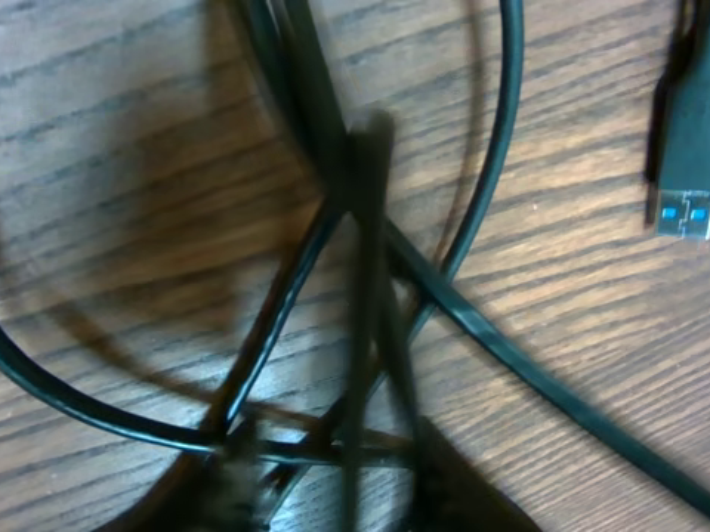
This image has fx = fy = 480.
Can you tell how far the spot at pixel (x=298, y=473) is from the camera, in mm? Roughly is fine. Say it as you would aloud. One hundred twenty-four millimetres.
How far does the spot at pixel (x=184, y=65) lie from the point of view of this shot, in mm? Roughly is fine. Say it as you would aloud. Ninety millimetres.
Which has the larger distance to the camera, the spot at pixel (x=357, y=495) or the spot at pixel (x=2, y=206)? The spot at pixel (x=357, y=495).
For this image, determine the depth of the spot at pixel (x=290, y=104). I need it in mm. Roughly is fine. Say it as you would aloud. Ninety-seven millimetres.
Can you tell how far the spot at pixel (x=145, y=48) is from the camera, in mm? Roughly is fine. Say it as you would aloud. Eighty-seven millimetres.
